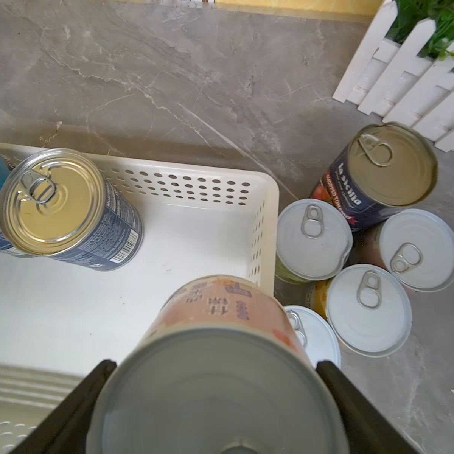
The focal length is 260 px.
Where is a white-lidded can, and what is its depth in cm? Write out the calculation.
Position in the image: (369, 305)
Edges: (334, 331), (403, 289)
Size in pixels = sqrt((403 - 334)^2 + (331 - 289)^2) = 81 px
Real size: about 7.4 cm
Distance from the camera = focal length * real size / size in pixels = 260 * 7.4 / 81 = 23.8 cm
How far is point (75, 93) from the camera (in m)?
0.364
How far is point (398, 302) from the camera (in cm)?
23.0
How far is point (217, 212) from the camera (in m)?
0.314
